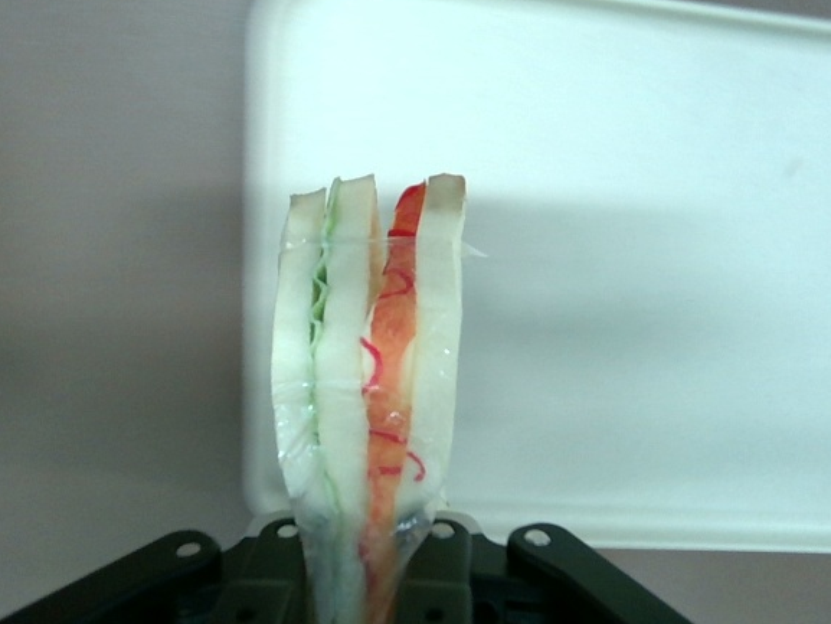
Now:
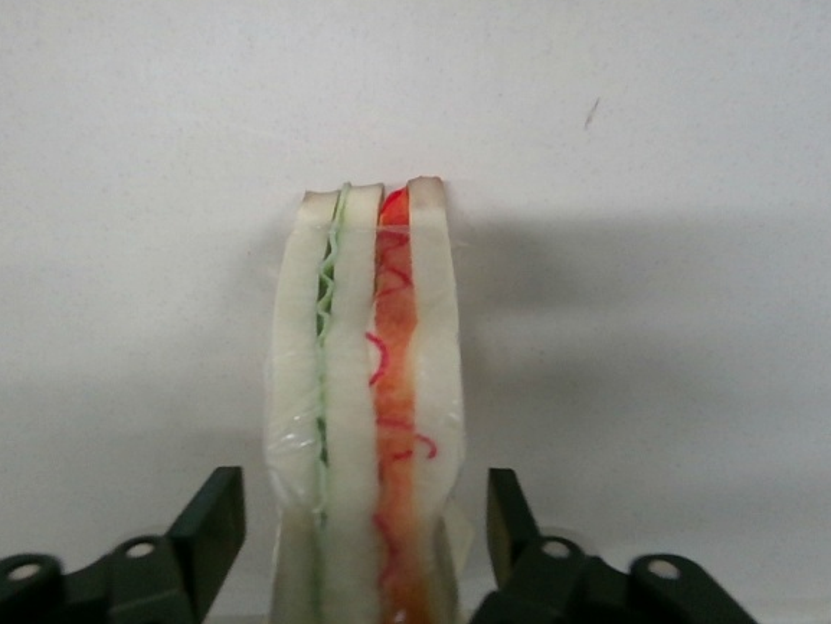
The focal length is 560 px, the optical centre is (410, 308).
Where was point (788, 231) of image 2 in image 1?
out of view
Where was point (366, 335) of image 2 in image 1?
moved
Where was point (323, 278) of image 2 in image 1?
moved
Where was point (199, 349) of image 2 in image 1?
[489, 301]
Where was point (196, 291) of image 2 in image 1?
[499, 259]
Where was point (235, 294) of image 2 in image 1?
[525, 264]
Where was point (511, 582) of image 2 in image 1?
on the gripper
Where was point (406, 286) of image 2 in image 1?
moved
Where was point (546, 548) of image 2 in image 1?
on the gripper
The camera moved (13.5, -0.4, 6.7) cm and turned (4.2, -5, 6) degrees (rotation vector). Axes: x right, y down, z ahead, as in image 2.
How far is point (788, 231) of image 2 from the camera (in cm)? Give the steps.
Same point in image 1: out of view, so can't triangulate
Depth by eye ≈ 19.0 cm
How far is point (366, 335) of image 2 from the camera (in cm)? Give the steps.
Same point in image 1: it moved, so can't triangulate
Depth by eye ≈ 12.8 cm
